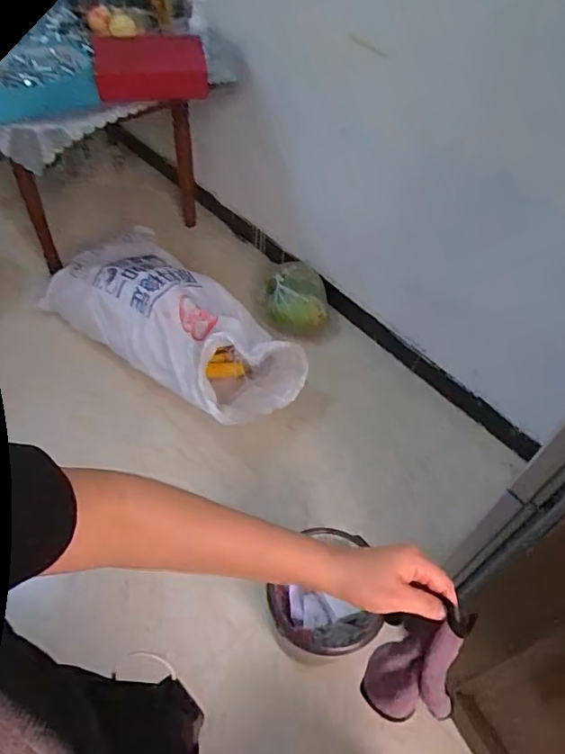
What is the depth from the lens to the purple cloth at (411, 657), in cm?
50.9
